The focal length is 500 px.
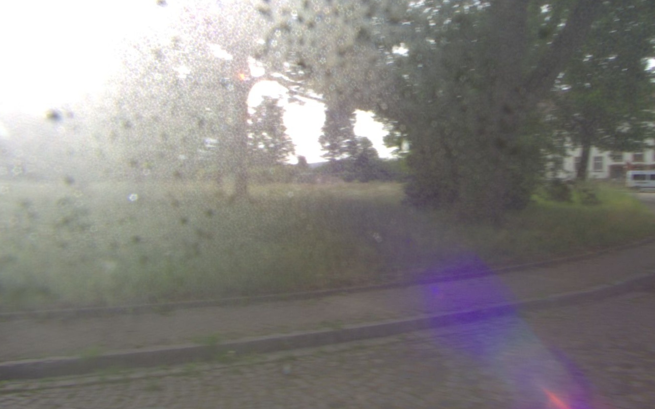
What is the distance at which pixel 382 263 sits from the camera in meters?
7.69

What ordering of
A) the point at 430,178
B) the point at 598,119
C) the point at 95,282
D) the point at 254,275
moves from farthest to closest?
the point at 598,119 > the point at 430,178 > the point at 254,275 > the point at 95,282

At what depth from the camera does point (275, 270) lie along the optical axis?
7086 mm

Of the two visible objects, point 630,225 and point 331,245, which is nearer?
point 331,245

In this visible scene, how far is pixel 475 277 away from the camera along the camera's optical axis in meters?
7.35

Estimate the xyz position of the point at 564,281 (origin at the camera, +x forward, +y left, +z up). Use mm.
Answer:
(7170, -3495, -1093)

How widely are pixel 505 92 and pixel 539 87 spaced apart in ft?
4.17

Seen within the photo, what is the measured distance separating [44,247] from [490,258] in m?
6.80

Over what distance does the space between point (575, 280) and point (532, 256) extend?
4.32 feet

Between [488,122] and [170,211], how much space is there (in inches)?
366

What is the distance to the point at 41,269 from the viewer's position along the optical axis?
263 inches

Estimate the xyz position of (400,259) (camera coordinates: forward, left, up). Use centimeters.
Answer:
(799, -119, -85)

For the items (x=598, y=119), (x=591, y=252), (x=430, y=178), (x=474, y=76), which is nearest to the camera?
(x=591, y=252)

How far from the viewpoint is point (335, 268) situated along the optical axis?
24.7 ft

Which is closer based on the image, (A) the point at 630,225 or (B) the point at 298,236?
(B) the point at 298,236

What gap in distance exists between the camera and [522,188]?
1542 cm

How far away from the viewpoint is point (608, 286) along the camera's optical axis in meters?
6.81

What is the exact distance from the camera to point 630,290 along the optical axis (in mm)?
7090

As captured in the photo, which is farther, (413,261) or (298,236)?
(298,236)

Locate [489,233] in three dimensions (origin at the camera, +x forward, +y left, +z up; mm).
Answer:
(9398, -3117, -545)

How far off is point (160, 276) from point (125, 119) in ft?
95.7

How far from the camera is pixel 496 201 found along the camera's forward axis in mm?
11918

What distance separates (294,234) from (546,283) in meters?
4.89
